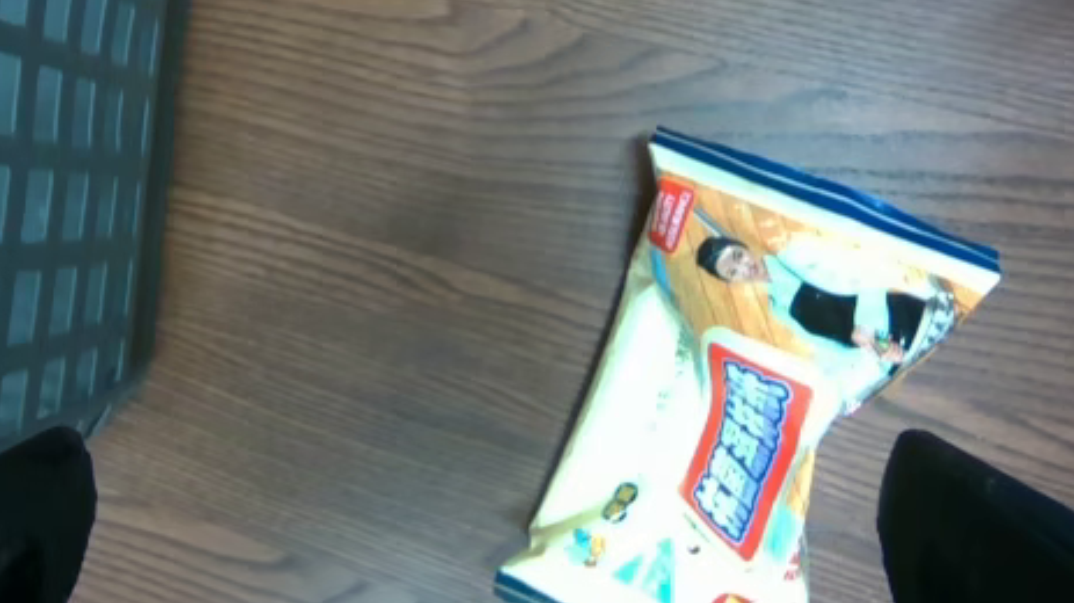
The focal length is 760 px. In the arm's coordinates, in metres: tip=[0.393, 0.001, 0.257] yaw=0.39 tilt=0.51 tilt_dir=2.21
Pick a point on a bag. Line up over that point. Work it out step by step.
Bag: at (799, 293)
Where the gripper would land: (545, 301)
Offset right in the image ≈ 0.100 m
Offset up in the image ≈ 0.010 m
Image right, in the arm's axes = (cos(yaw), sin(yaw)) = (cos(0.39), sin(0.39)) = (0.925, 0.380)
Image up, in the arm's axes = (-sin(yaw), cos(yaw)) = (-0.380, 0.925)
Move = offset right * image right + offset up * image up = 0.100 * (0.925, 0.380) + 0.010 * (-0.380, 0.925) = (0.089, 0.047) m
New position = tip + move = (0.393, 0.001) + (0.089, 0.047) = (0.482, 0.048) m
Distance to move = sqrt(0.089^2 + 0.047^2) = 0.101 m
Lined up before the move (within 0.02 m)? 0.101 >= 0.02, so no
